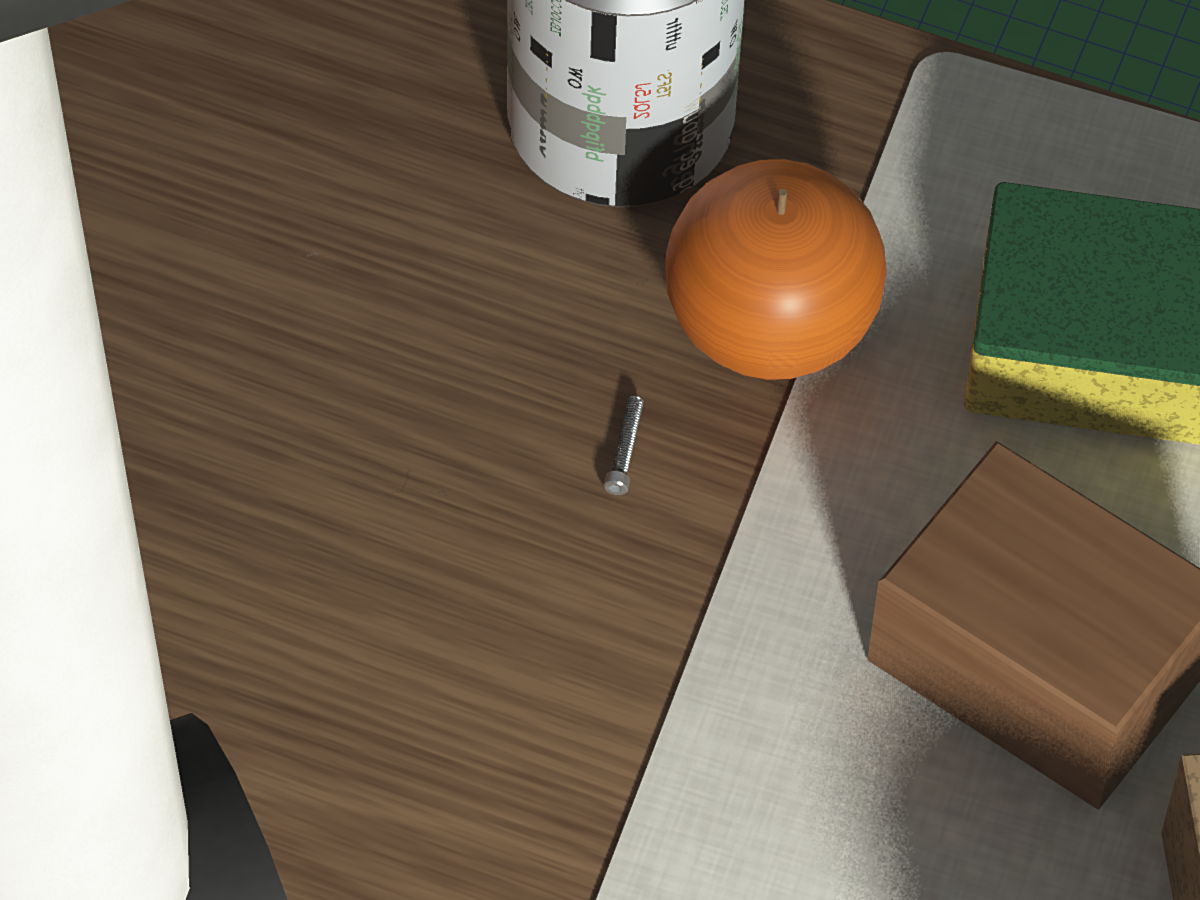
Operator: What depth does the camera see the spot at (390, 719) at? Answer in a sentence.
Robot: The camera sees the spot at (390, 719) at a depth of 1.45 m.
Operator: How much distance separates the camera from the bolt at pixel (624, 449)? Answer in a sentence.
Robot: The bolt at pixel (624, 449) sits 1.49 m from the camera.
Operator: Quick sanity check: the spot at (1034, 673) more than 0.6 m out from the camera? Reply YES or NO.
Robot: YES
